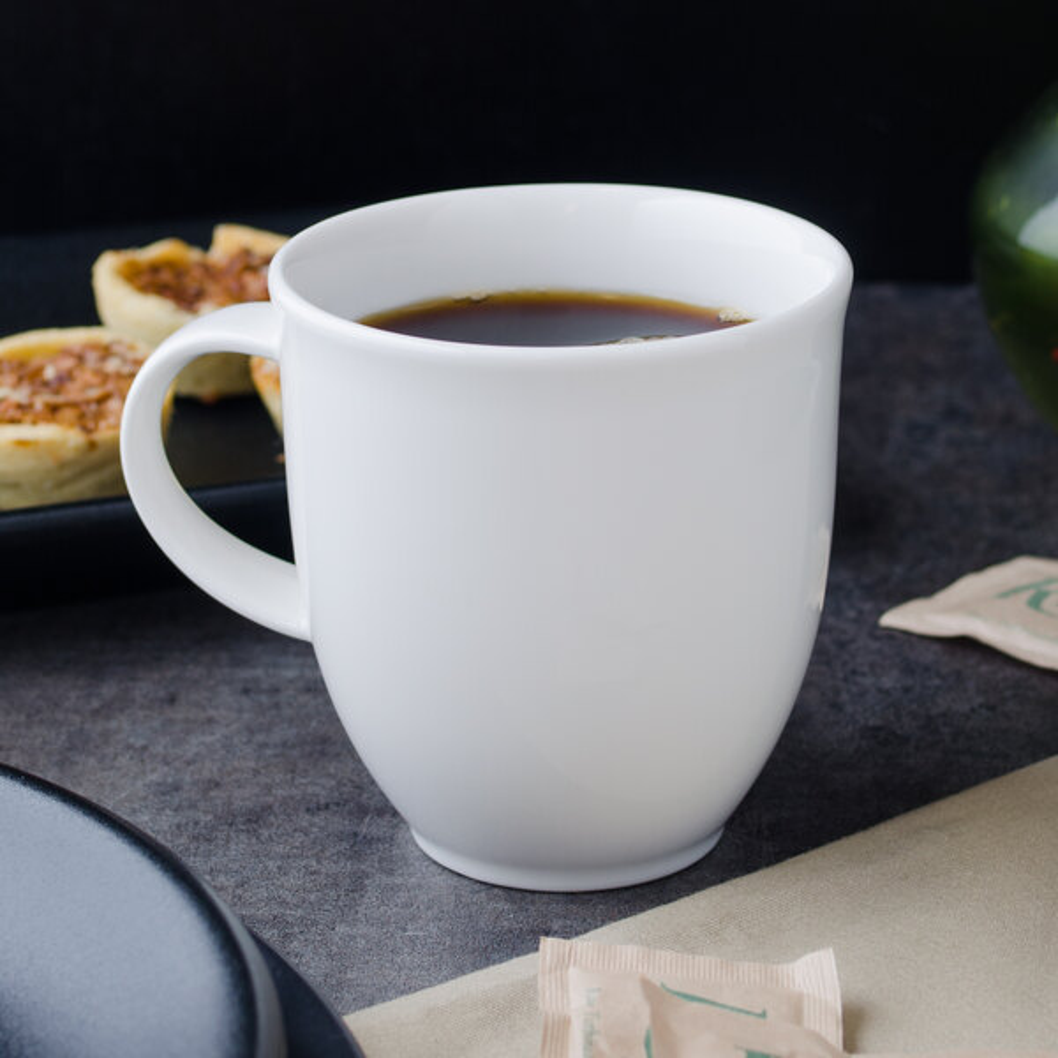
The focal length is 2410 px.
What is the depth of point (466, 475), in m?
0.36
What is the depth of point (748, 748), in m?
0.39
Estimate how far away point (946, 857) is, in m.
0.40
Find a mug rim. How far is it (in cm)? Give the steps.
Pixel: (559, 351)
Edges: (268, 288), (850, 283)
Size in the image = √((850 - 268)² + (288 - 283)²) = 582 px
Real size ≈ 8.7 cm
Depth = focal length · real size / size in the image = 2410 · 8.7 / 582 = 36.0 cm
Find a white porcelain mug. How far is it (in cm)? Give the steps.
Pixel: (540, 514)
Edges: (471, 191), (614, 884)
Size in the image = √((614 - 471)² + (884 - 191)²) = 708 px
Real size ≈ 11.0 cm
Depth = focal length · real size / size in the image = 2410 · 11.0 / 708 = 37.4 cm
